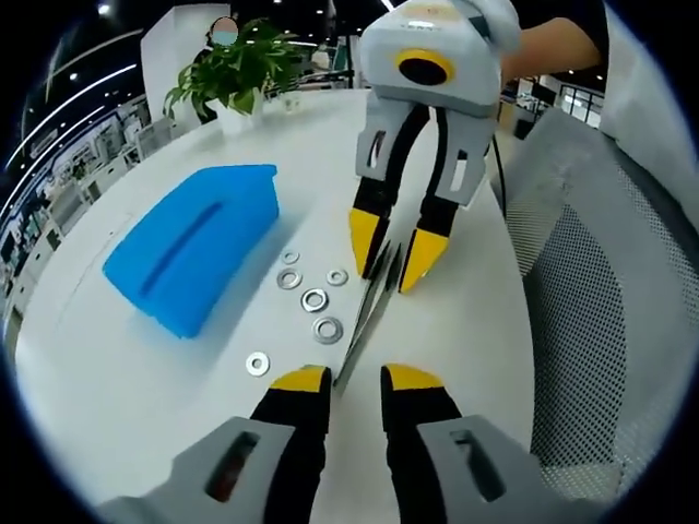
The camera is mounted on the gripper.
- In the actual world, the blue container located at column 191, row 257 is how far from the spot at column 194, row 288?
1) 4.1 centimeters
2) 2.3 centimeters
3) 7.5 centimeters
- 2
- Tell me by how much the spot at column 227, row 104 is farther from the camera than the spot at column 384, row 354.
1) 15.5 centimeters
2) 27.5 centimeters
3) 8.8 centimeters
- 2
- What is the depth value of the blue container located at column 191, row 257?
1) 54.9 centimeters
2) 12.4 centimeters
3) 26.0 centimeters
4) 115.6 centimeters
- 2
- How far off is the spot at column 322, row 190 from whoever took this picture?
1) 16.5 centimeters
2) 10.5 centimeters
3) 26.0 centimeters
4) 40.9 centimeters
- 3
